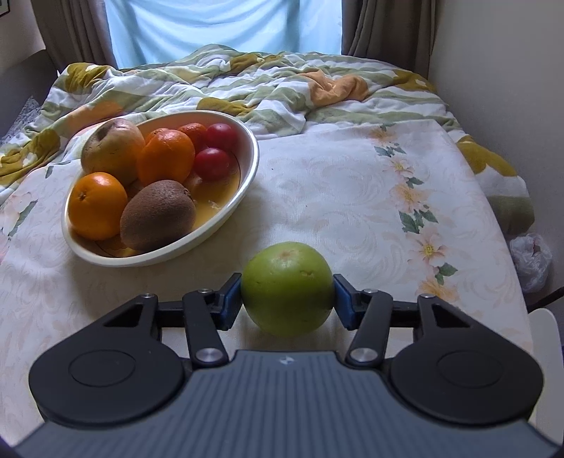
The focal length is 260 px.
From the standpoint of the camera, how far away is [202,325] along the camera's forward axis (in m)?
0.072

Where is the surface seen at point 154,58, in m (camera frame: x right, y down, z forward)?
(-0.759, -0.925, 1.191)

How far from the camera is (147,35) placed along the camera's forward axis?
1078 millimetres

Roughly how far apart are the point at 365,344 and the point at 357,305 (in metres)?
0.035

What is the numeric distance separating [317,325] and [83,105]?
1072mm

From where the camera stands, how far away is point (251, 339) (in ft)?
0.492

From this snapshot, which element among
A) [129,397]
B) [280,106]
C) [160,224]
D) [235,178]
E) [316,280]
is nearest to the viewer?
[129,397]

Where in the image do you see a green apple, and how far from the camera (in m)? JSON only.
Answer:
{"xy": [287, 288], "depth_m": 0.110}

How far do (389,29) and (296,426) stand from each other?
139.4 cm

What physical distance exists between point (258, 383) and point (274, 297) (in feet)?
0.206

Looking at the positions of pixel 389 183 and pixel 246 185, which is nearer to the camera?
pixel 246 185

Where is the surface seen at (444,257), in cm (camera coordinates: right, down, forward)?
(12.6, 3.2, 18.0)

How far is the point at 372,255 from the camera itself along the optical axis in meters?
0.187

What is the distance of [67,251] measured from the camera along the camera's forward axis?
19.1 centimetres

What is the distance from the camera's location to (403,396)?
41 millimetres

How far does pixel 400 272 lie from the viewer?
0.176m

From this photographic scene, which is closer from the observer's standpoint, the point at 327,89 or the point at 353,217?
the point at 353,217

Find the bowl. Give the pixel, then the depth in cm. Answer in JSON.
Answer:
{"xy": [247, 183], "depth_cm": 18.8}

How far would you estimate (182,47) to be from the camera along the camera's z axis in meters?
1.164
